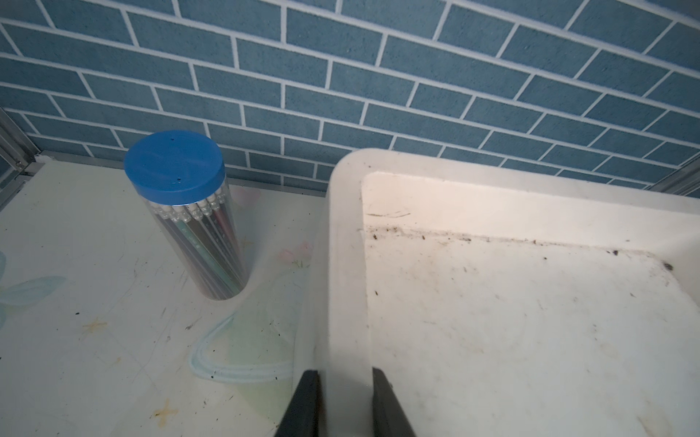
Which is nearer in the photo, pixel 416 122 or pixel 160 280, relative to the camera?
pixel 160 280

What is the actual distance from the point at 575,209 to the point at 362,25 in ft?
0.941

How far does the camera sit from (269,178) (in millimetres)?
474

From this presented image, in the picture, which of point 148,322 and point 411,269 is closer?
point 411,269

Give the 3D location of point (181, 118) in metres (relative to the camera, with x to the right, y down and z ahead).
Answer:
(-0.250, -0.169, 0.382)

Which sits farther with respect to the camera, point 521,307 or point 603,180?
point 603,180

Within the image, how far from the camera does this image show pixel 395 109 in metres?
0.368

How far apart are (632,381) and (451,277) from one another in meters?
0.097

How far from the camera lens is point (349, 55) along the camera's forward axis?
31.3 cm

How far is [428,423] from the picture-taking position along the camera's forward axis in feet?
0.314

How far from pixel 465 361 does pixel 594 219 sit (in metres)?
0.115

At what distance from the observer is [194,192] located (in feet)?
0.610

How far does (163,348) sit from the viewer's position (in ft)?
0.967

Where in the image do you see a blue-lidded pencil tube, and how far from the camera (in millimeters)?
(189, 212), 197 millimeters

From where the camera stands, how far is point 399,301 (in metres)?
0.120

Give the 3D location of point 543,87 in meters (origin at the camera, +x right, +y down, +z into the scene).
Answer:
(0.282, -0.192, 0.343)

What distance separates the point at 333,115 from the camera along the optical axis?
37.5cm
